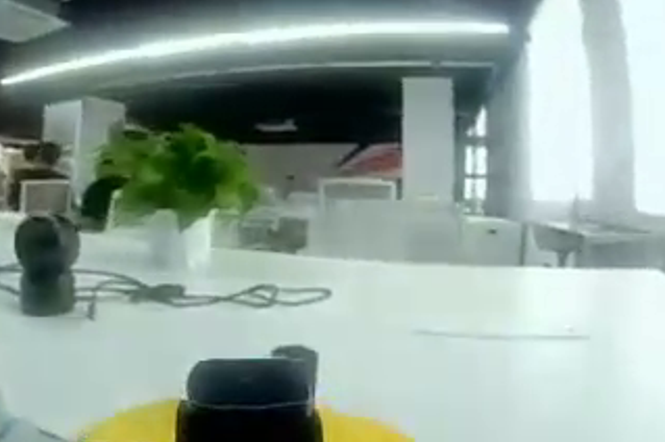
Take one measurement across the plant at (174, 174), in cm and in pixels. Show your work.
True size: about 27.0 cm
Edge pixels: (119, 191), (243, 154)
Size in the image = sqrt((243 - 119)^2 + (191 - 154)^2) = 129 px
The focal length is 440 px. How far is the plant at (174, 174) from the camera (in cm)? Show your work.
Distance from the camera = focal length * true size / size in the image = 440 * 27.0 / 129 = 92.1 cm
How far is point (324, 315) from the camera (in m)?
0.60
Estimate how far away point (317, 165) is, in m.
4.91
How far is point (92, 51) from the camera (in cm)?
409.1
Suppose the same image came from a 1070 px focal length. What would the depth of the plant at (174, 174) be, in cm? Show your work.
Distance from the camera = focal length * true size / size in the image = 1070 * 27.0 / 129 = 224.0 cm
